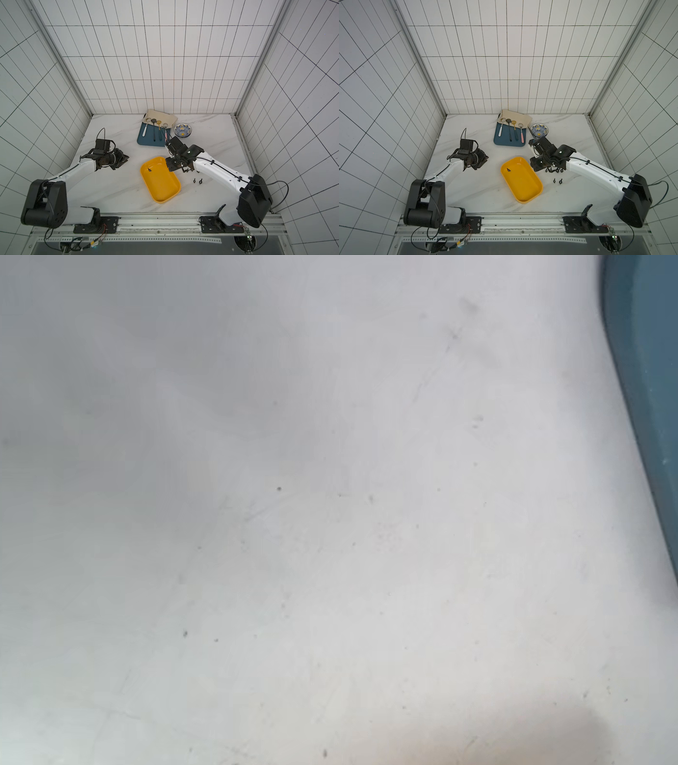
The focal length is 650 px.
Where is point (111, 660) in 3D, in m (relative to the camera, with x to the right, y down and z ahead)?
(-0.044, 0.027, 0.126)

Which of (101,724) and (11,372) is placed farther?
(101,724)

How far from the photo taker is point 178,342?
0.115 meters

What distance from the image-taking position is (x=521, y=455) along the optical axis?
187 mm

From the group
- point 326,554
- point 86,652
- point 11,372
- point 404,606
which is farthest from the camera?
point 404,606

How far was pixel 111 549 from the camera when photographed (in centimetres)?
11.9

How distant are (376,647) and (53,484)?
95 millimetres

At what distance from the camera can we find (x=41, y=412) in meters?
0.104

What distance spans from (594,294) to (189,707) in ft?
0.488

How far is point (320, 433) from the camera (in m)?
0.140

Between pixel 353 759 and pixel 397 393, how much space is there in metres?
0.098

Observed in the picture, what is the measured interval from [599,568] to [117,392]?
0.629ft

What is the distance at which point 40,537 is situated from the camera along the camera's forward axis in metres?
0.110

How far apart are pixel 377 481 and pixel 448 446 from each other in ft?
0.077

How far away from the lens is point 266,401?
5.08 inches

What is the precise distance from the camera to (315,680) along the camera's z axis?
16.3 centimetres

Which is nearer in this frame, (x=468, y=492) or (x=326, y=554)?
(x=326, y=554)

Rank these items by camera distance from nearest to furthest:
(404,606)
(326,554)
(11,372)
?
(11,372) < (326,554) < (404,606)

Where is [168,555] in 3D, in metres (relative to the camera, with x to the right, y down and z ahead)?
(-0.033, 0.009, 0.126)

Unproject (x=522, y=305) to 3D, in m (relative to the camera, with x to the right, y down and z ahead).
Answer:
(0.047, -0.048, 0.166)

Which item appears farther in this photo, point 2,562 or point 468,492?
point 468,492

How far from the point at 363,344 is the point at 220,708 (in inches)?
3.22

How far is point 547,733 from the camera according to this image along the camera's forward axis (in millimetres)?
259
